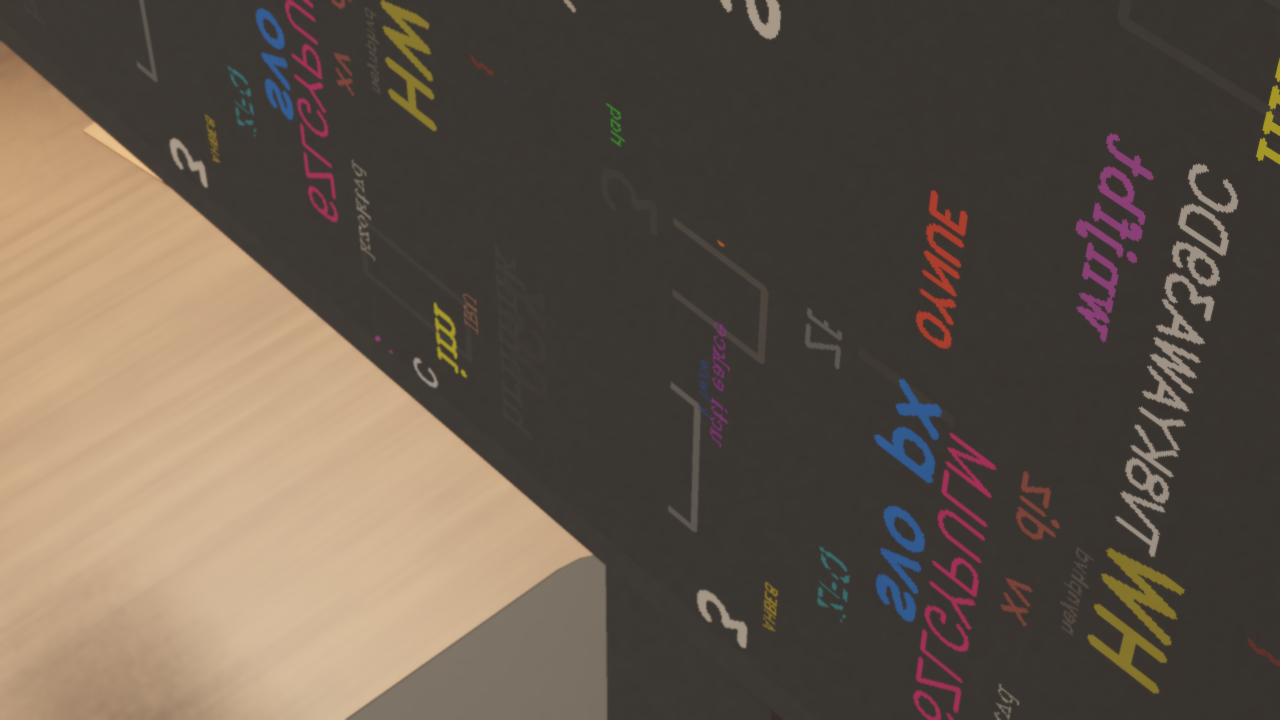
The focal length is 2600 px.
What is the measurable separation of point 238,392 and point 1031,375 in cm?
44.2

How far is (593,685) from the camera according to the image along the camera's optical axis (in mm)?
729

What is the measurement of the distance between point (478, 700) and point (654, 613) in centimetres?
14.4

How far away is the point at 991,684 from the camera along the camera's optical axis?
47.8 centimetres

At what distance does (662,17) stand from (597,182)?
54 millimetres

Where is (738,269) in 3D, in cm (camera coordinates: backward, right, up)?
(-47.1, 1.8, 1.6)

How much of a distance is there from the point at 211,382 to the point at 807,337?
0.393 meters

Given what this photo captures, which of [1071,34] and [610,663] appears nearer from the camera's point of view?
[1071,34]

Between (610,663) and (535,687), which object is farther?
(535,687)

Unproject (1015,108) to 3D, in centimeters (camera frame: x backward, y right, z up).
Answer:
(-38.8, 5.6, 3.8)

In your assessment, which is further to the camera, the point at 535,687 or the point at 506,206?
the point at 535,687

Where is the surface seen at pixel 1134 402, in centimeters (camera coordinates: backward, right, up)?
(-40.2, 7.7, -0.7)

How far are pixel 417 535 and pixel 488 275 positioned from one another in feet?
0.796

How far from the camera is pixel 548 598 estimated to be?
75.0 cm

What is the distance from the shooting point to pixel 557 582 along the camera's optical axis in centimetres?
75.4

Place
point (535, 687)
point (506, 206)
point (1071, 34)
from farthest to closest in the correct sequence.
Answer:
1. point (535, 687)
2. point (506, 206)
3. point (1071, 34)

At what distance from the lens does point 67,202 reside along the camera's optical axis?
34.53 inches

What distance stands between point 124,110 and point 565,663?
200 mm

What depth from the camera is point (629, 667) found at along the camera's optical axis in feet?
2.039

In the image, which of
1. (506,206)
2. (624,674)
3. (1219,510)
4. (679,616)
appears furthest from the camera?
(624,674)

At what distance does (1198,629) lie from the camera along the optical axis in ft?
1.378

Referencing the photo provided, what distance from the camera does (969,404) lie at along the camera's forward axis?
43.7 centimetres

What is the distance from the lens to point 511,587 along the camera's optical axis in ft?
2.512
